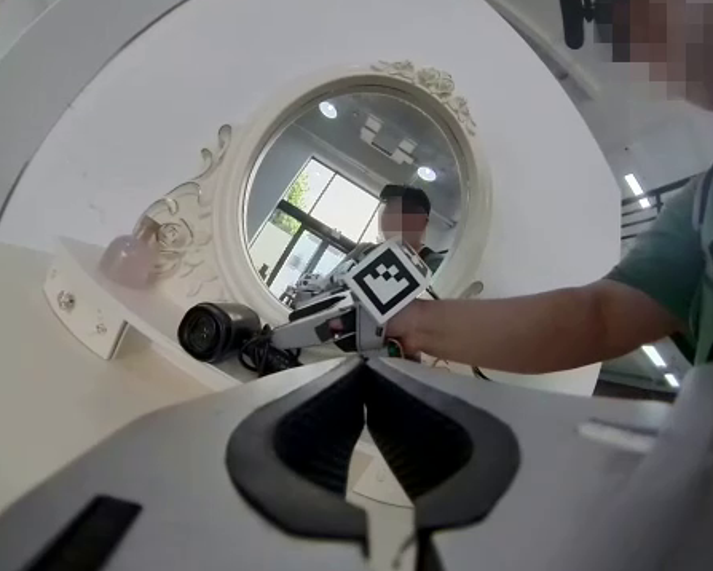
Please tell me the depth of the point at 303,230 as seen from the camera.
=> 44.7 centimetres
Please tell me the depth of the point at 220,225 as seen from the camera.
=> 37.8 centimetres
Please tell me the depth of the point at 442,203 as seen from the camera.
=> 50.6 centimetres
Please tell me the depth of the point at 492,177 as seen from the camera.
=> 52.2 centimetres
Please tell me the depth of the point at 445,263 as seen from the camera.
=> 47.8 centimetres
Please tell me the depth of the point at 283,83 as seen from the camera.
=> 39.3 centimetres
